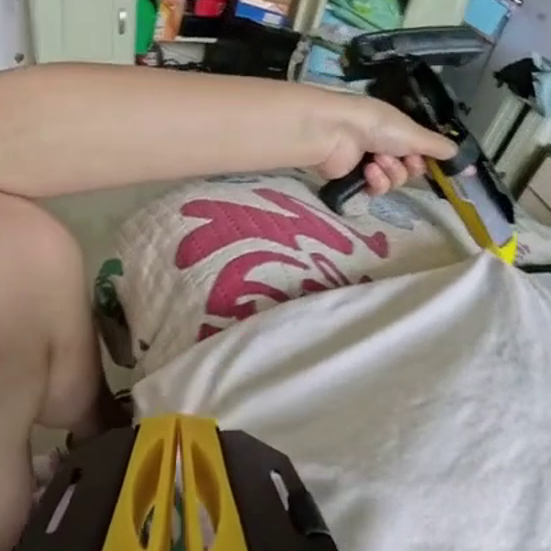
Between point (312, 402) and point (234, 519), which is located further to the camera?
point (312, 402)

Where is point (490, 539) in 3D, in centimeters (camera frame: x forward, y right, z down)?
(15.9, 12.9, 12.5)

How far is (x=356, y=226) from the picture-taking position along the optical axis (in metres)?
0.334

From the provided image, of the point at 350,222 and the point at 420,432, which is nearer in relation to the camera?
the point at 420,432

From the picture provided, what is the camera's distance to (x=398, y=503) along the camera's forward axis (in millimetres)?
159

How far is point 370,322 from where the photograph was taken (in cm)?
22.8

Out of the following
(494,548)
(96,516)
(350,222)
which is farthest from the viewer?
(350,222)

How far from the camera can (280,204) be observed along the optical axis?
0.300m

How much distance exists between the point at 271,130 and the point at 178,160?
0.064 meters

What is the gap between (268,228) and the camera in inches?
10.77

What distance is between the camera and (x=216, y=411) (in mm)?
178

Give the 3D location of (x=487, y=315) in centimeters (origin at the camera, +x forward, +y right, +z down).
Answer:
(25.8, 15.1, 1.6)

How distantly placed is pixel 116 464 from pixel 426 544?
0.158 metres

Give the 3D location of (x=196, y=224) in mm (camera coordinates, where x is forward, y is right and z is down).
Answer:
(275, -54, -38)

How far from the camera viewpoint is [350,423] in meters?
0.181

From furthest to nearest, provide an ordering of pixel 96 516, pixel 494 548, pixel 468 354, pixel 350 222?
pixel 350 222 > pixel 468 354 > pixel 494 548 > pixel 96 516

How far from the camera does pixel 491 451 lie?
0.198 m

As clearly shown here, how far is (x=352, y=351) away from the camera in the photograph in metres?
0.210

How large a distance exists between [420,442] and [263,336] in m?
0.101

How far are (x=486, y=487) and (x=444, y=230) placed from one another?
282mm

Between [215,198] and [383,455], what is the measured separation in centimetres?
21.3

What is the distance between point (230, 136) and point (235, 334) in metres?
0.129

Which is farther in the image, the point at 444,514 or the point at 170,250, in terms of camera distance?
the point at 170,250
